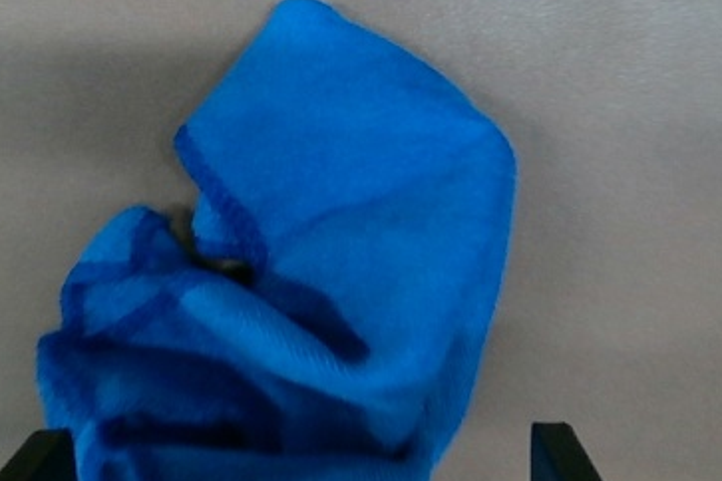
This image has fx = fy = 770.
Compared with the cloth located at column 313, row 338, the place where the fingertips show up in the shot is lower.
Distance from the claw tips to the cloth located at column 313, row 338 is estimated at 22 millimetres.
